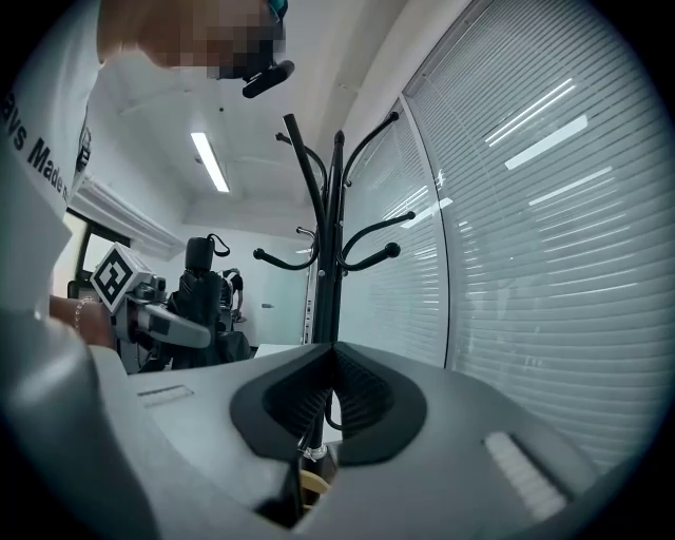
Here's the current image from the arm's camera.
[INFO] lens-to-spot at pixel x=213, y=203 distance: 353 cm.
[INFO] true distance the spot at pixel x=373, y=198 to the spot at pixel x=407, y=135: 53 cm.
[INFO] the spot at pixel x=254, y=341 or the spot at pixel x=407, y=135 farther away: The spot at pixel x=254, y=341.
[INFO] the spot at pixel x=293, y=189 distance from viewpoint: 360 cm.
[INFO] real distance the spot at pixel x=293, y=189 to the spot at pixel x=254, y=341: 368 cm.
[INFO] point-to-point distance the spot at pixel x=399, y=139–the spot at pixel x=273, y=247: 351 cm.
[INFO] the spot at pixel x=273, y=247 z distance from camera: 375 cm.
